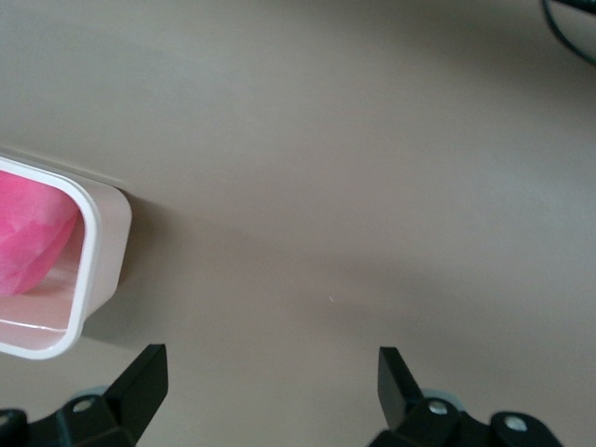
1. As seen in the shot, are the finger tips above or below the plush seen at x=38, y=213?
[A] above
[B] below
[B]
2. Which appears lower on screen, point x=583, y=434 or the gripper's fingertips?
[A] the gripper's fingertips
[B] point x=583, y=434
[B]
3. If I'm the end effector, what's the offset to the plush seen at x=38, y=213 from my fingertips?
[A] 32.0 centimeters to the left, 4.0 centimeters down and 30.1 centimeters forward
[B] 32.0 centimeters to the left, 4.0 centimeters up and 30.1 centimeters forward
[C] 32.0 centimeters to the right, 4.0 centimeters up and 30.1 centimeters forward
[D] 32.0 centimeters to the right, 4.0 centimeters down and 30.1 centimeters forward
[B]
